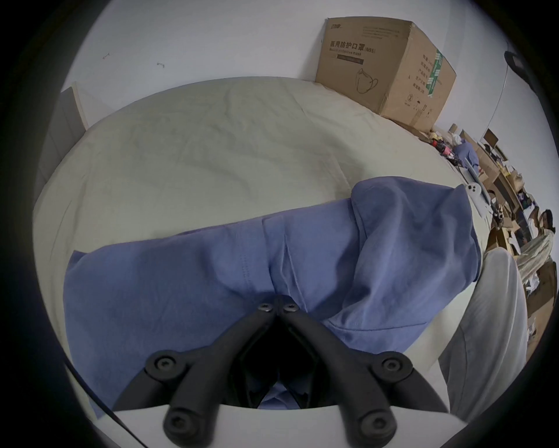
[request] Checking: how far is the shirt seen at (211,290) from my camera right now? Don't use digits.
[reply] One hundred eleven millimetres
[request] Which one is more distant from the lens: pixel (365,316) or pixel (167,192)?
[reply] Pixel (167,192)
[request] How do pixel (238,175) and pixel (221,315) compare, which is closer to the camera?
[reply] Pixel (221,315)
